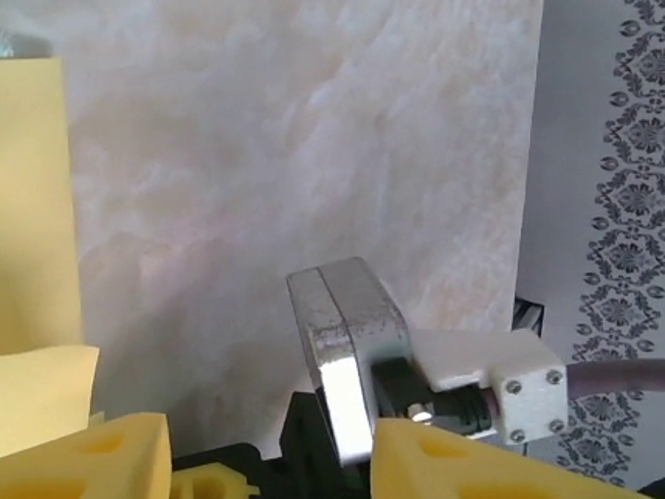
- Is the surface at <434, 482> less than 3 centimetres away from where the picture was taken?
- No
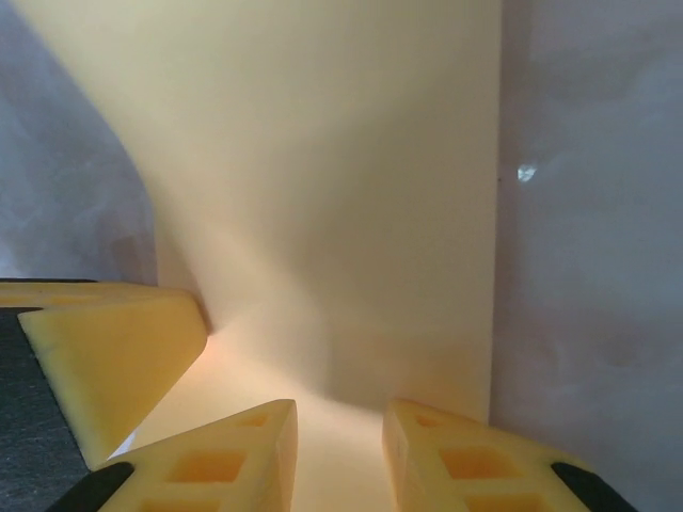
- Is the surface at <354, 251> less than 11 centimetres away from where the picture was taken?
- Yes
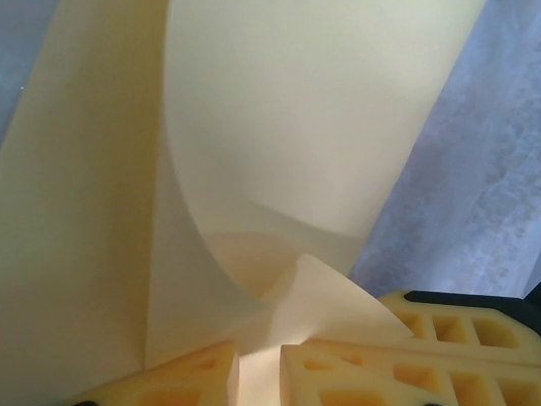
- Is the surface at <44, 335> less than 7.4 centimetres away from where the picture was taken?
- Yes
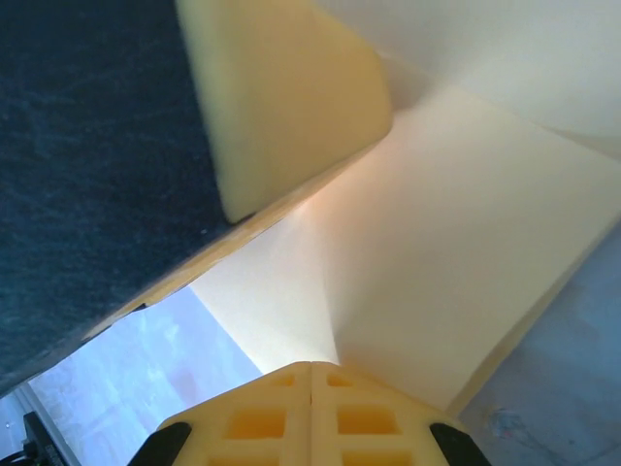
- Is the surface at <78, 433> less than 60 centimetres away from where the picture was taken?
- Yes
